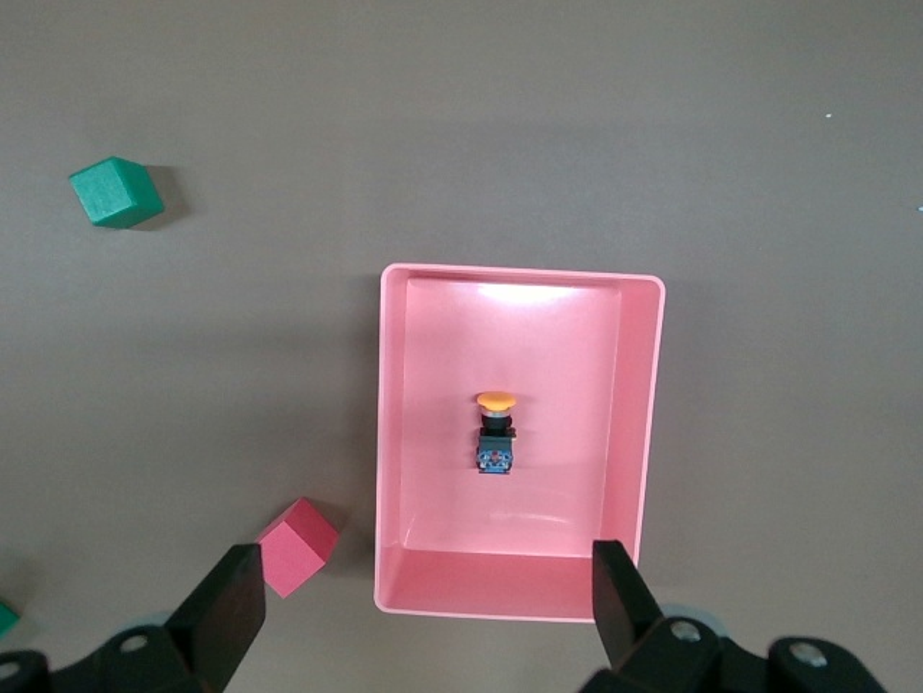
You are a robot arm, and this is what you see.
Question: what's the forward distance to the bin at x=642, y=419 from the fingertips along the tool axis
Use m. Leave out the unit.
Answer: 0.327

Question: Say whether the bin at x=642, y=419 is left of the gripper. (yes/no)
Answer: no

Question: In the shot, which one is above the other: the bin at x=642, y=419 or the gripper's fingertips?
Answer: the bin at x=642, y=419

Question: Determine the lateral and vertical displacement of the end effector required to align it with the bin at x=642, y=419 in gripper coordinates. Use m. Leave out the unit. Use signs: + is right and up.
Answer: [0.172, -0.041]

